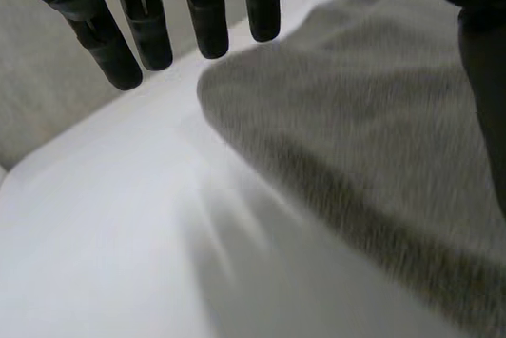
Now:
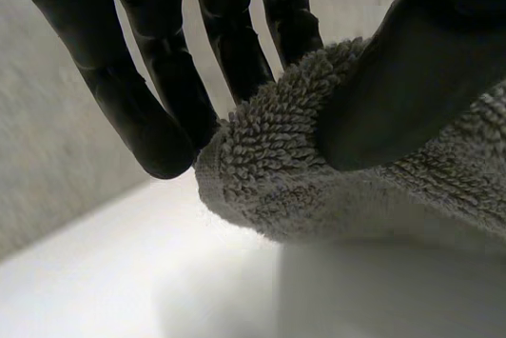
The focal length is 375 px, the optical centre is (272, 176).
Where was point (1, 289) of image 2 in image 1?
[112, 118]
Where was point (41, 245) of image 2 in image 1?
[130, 92]
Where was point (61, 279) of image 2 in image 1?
[159, 103]
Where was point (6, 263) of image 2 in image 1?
[106, 107]
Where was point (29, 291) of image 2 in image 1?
[137, 114]
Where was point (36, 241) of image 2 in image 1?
[125, 91]
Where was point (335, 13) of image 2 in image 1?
out of view
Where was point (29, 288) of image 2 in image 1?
[135, 113]
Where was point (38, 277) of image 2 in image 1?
[139, 107]
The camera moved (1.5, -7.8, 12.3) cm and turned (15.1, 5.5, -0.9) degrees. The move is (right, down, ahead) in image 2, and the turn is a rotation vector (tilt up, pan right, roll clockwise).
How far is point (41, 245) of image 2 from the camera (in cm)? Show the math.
Match in image 1: (130, 92)
Lens distortion: small
Corrected for the turn = (130, 92) rotated by (-15.1, -5.5, 0.9) degrees = (92, 188)
Parallax in y = 188 - 245 = -57 px
Pixels from centre = 188 - 176 = 12 px
Depth = (focal length × move down - pixels from centre × move ahead) / parallax = (375 × (-7.8) - 12 × 12.3) / (-57) = (-2925 - 147.6) / (-57) = -3072.6 / (-57) = 53.9 cm
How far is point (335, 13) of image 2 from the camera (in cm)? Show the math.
Match in image 1: out of view, so can't triangulate
Depth by eye ≈ 68.9 cm
